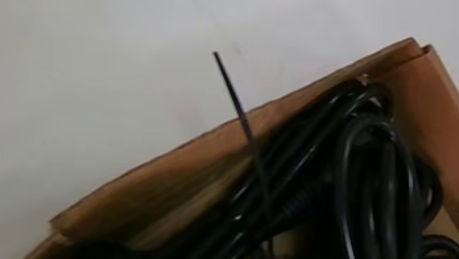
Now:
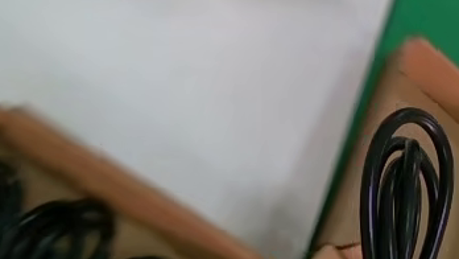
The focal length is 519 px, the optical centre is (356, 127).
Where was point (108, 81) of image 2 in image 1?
[455, 62]
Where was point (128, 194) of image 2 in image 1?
out of view
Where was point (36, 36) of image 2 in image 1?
out of view
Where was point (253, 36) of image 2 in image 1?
out of view
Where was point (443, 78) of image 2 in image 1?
out of view
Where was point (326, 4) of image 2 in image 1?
out of view
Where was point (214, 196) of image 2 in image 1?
out of view
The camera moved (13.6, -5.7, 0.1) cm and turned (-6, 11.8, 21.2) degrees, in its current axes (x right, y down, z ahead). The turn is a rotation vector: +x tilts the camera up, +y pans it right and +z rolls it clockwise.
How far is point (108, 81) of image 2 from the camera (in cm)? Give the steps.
Same point in image 1: (455, 62)
Lens distortion: small
Corrected for the turn = (455, 62) rotated by (6, -11.8, -21.2) degrees = (310, -4)
Parallax in x = 310 − 108 = 202 px
Pixels from centre = 310 − 356 = -46 px
Depth = (focal length × move right − pixels from centre × move ahead) / parallax = (519 × 13.6 − (-46) × 0.1) / 202 = (7058.4 − (-4.6)) / 202 = 7063 / 202 = 35.0 cm
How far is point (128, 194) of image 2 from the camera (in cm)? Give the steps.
Same point in image 1: out of view, so can't triangulate
Depth by eye ≈ 29.0 cm
